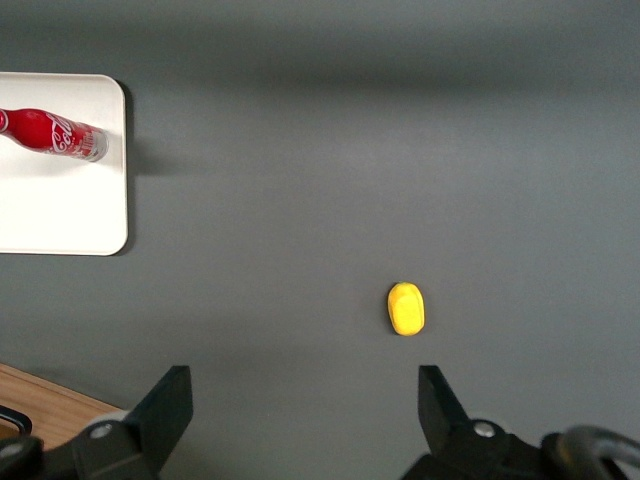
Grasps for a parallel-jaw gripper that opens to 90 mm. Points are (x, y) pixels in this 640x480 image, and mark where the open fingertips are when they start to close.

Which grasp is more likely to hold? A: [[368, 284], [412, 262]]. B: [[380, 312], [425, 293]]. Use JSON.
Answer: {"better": "B", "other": "misses"}

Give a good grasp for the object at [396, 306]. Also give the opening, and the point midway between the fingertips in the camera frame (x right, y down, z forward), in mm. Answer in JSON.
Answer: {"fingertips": [[381, 310], [426, 301]], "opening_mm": 70, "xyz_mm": [120, 100, 585]}

